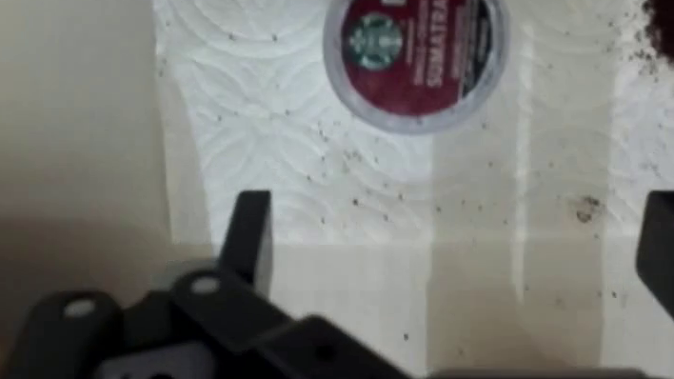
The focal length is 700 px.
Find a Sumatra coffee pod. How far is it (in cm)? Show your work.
Pixel: (417, 18)
Opposite edges: (325, 40), (507, 40)
Size in the image = 507 - 325 = 182 px
Real size ≈ 4.8 cm
Distance from the camera = focal length * real size / size in the image = 700 * 4.8 / 182 = 18.5 cm
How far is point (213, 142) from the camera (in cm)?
23.1
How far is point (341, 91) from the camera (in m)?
0.185
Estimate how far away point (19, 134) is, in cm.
22.9
